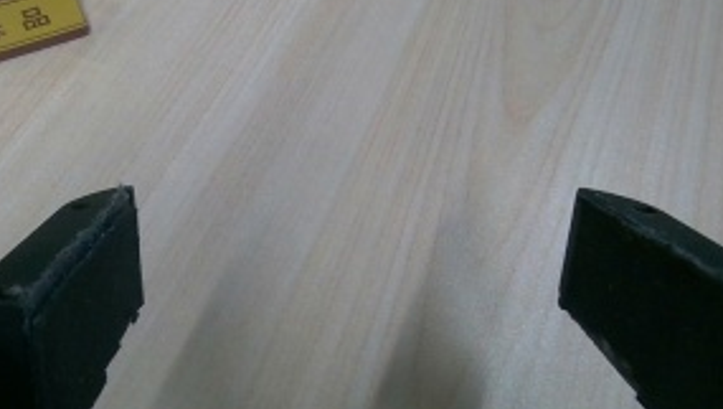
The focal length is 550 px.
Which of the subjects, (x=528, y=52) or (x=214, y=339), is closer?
(x=214, y=339)

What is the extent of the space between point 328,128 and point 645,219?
0.084m

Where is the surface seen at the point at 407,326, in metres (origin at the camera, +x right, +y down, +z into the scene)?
(0.010, 0.028, 0.128)

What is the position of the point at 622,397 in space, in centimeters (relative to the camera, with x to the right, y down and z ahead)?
(5.7, 4.3, 13.0)

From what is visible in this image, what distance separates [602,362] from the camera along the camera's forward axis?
0.132 meters

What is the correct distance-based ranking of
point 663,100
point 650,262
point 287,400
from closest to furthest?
point 650,262 < point 287,400 < point 663,100

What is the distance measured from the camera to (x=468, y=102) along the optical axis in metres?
0.157

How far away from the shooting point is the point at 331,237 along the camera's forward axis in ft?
0.442

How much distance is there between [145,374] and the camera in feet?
0.377

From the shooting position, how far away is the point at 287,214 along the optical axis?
135mm

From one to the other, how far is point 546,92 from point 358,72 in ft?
0.178

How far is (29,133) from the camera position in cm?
13.3

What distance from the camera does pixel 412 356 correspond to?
0.413 feet

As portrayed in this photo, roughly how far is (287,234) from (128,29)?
7.8cm

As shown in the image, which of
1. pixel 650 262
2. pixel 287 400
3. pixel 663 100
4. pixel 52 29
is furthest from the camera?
pixel 663 100

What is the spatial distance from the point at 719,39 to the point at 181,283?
0.178 m

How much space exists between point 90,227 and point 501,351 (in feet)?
0.307

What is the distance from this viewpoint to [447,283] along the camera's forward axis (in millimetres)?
134

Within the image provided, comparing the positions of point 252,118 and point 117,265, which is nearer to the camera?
point 117,265

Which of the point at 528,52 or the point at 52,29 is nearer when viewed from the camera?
the point at 52,29

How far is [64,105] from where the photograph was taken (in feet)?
0.454

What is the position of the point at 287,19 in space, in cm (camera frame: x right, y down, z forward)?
(-2.2, -5.5, 16.1)
